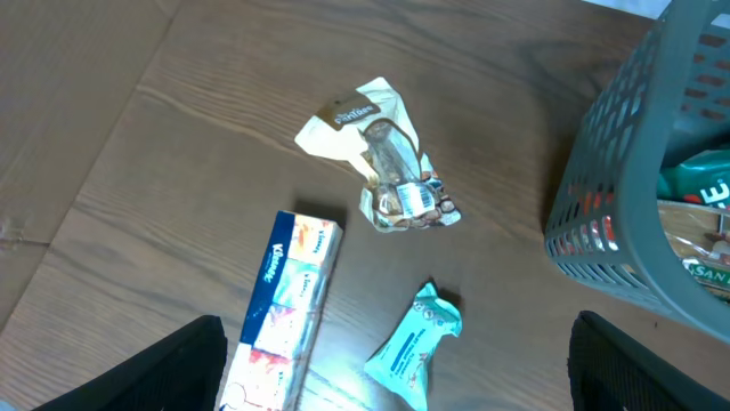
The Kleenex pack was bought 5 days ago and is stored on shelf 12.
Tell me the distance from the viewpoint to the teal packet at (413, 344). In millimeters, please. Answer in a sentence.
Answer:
The teal packet at (413, 344) is at a depth of 409 mm.
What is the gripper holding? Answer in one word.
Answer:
Nothing
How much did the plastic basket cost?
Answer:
Can't tell from the photo
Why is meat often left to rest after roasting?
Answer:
Resting helps the meat keep more of its juices when it is cut.
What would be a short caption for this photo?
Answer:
Packets and a basket on wood
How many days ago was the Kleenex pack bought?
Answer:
The Kleenex pack was bought 5 days ago.
